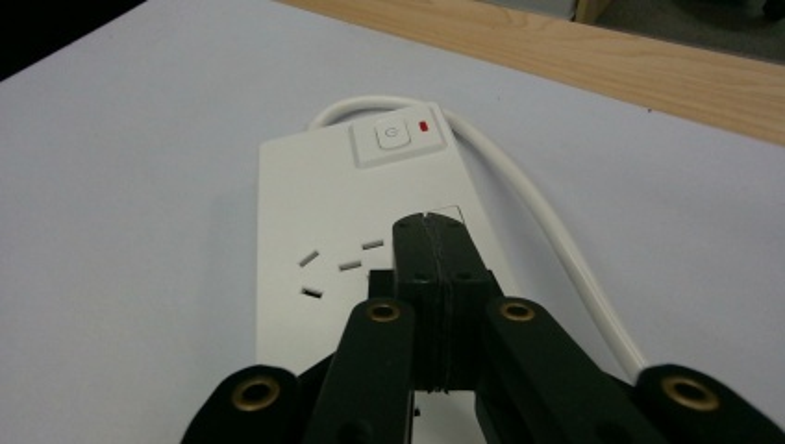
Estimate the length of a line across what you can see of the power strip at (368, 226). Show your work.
True size ≈ 8.5 cm
Edges: (258, 267), (473, 188)
Apparent size = √((473 - 258)² + (267 - 188)²) = 229 px
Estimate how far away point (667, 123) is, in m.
0.20
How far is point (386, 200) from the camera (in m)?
0.16
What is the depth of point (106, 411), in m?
0.15
